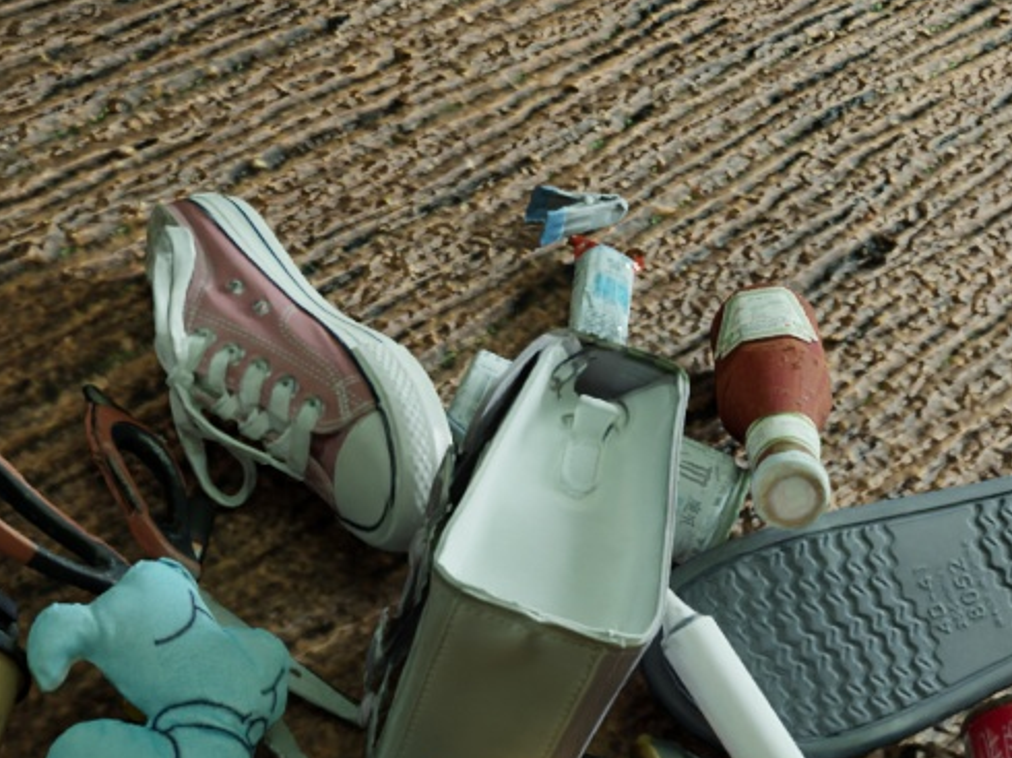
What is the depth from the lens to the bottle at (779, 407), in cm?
91.5
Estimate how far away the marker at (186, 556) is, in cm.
84.2
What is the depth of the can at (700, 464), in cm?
91.7
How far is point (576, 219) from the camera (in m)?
1.024
